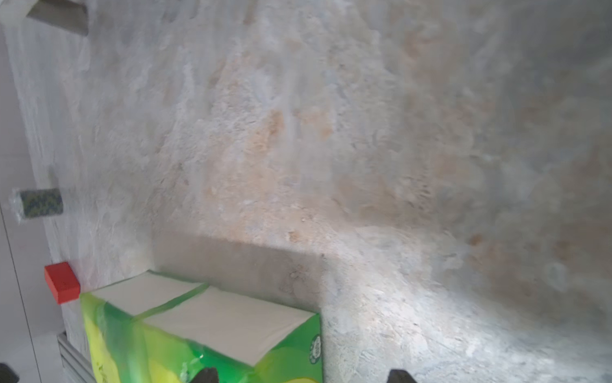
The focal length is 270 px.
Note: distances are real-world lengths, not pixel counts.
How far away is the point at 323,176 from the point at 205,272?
0.138 meters

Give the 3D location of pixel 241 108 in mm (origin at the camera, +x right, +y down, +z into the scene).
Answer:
(-42, -49, 181)

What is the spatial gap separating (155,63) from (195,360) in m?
0.214

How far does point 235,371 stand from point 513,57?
16.1 cm

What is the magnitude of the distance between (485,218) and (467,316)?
0.041 meters

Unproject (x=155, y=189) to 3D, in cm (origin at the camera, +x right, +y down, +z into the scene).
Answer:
(-14.2, -0.1, 25.5)

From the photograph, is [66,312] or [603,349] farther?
[66,312]

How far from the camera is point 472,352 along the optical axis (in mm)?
115

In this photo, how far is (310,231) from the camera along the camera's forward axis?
15.9 centimetres

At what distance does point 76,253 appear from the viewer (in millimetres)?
418

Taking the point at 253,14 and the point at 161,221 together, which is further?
the point at 161,221

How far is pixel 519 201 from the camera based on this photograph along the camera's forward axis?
10.4 cm

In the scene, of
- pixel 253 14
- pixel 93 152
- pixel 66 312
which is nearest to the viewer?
pixel 253 14

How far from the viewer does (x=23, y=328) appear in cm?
52.2

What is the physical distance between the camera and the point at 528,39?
0.101 m

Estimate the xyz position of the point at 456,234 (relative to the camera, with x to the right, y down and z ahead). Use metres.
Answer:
(0.064, 0.017, 0.116)

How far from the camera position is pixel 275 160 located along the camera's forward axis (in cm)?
16.9

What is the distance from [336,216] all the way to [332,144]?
0.117ft

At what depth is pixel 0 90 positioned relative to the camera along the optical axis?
519mm

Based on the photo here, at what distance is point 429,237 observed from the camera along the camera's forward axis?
0.122 meters

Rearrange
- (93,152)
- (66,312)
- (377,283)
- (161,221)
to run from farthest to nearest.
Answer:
(66,312) > (93,152) > (161,221) > (377,283)

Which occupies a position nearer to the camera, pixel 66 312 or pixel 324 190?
pixel 324 190

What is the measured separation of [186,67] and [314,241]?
0.153 m
